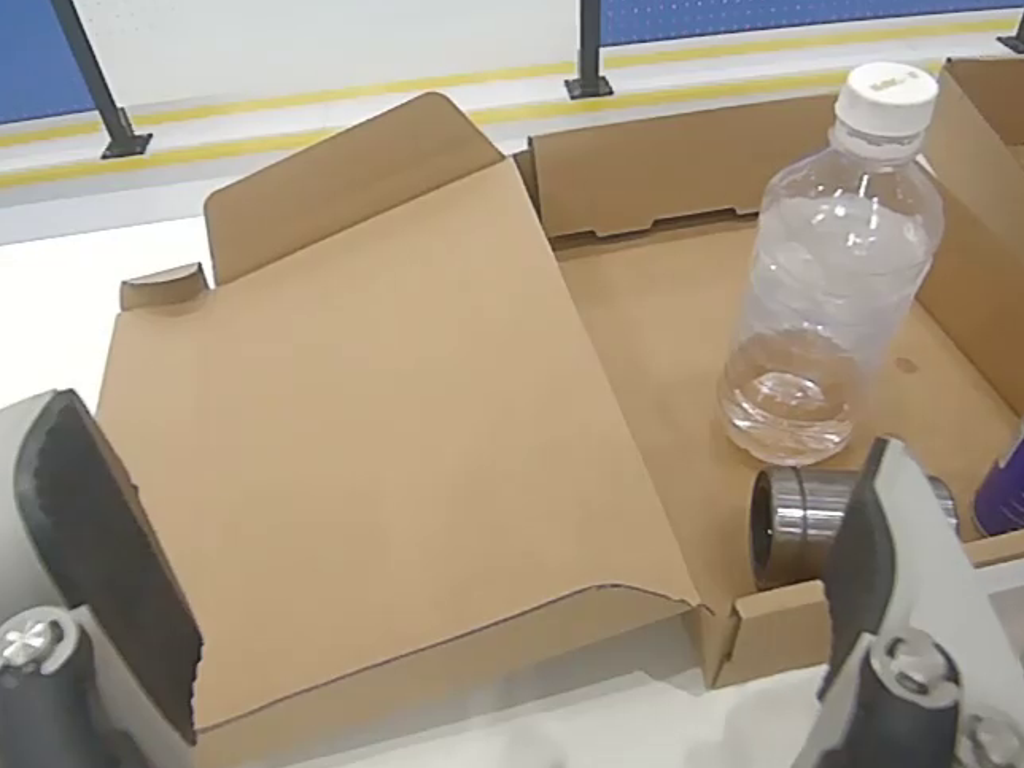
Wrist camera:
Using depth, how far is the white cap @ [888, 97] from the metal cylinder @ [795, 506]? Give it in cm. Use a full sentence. distance from the white cap @ [888, 97] to the metal cylinder @ [795, 506] is roughly 15.1 cm
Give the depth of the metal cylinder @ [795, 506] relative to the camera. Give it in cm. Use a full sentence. The distance from the camera to the metal cylinder @ [795, 506] is 29.7 cm.
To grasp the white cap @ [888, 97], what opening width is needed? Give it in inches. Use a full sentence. The white cap @ [888, 97] is roughly 1.2 in across.
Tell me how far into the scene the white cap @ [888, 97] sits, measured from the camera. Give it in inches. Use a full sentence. The range from the camera to the white cap @ [888, 97] is 9.7 in.
